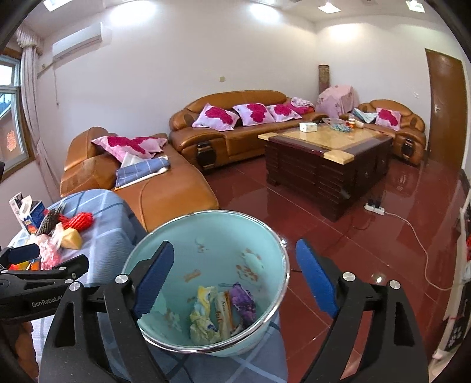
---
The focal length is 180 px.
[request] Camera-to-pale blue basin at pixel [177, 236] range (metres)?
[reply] From the lens, the pale blue basin at pixel [177, 236] is about 0.299 metres away.
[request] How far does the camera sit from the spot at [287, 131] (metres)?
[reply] The distance between the lens and the spot at [287, 131] is 1.485 metres.
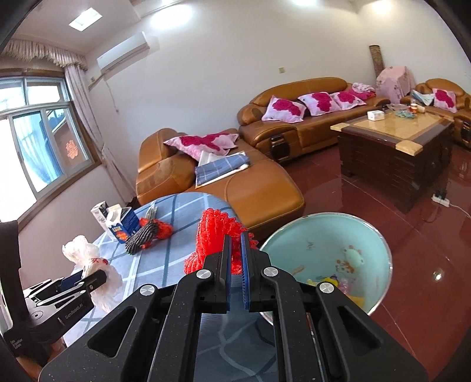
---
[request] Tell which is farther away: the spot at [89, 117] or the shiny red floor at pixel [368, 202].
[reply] In terms of distance to the camera, between the spot at [89, 117] and the shiny red floor at pixel [368, 202] the larger belongs to the spot at [89, 117].
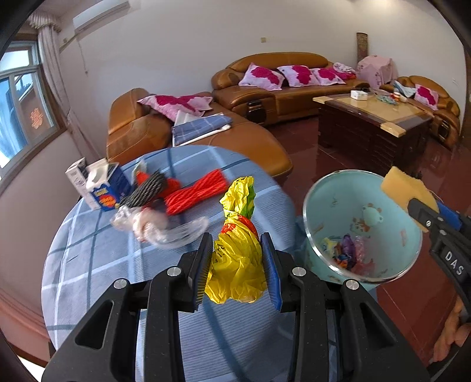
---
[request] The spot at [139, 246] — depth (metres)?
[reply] Relative to the camera, the spot at [139, 246] sits at a depth of 0.260 metres.
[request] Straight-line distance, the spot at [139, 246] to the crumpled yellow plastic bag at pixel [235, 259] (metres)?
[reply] Taking depth into account, the spot at [139, 246] and the crumpled yellow plastic bag at pixel [235, 259] are 0.231 metres apart.
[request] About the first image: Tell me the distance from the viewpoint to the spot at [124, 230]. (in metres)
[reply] Seen from the camera, the spot at [124, 230] lies at a depth of 0.270 metres.
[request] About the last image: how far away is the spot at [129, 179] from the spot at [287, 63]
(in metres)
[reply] The distance separating the spot at [287, 63] and the spot at [129, 179] is roughly 2.617 metres.
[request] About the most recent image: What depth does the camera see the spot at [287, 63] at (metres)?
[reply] The camera is separated from the spot at [287, 63] by 2.021 metres.
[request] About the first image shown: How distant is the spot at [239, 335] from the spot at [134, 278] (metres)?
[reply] From the spot at [134, 278] to the spot at [239, 335] it is 0.110 metres.
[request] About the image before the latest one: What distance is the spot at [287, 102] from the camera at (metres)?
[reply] In camera coordinates, the spot at [287, 102] has a depth of 2.043 metres.
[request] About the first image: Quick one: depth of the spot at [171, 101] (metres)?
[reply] The estimated depth of the spot at [171, 101] from the camera is 2.304 metres.
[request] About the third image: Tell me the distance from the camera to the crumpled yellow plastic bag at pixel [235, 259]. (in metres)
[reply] The image puts the crumpled yellow plastic bag at pixel [235, 259] at a depth of 0.099 metres.
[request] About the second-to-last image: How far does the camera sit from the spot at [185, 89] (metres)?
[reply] The distance from the camera to the spot at [185, 89] is 2.260 metres.
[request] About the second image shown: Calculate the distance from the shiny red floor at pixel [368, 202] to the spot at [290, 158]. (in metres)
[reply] The 3D distance between the shiny red floor at pixel [368, 202] and the spot at [290, 158] comes to 1.029 metres.
